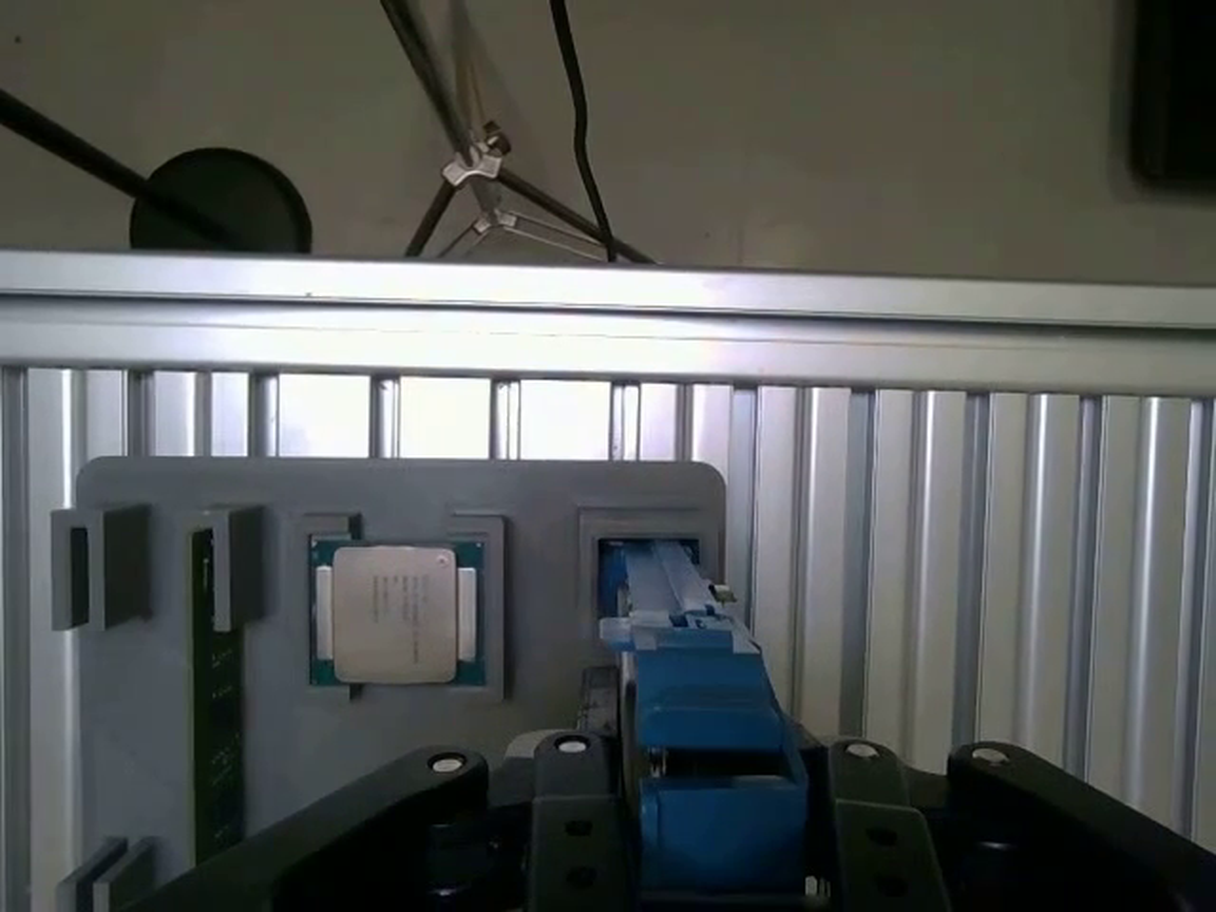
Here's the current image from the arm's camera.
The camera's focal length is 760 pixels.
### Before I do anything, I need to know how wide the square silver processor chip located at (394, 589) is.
0.04 meters or so.

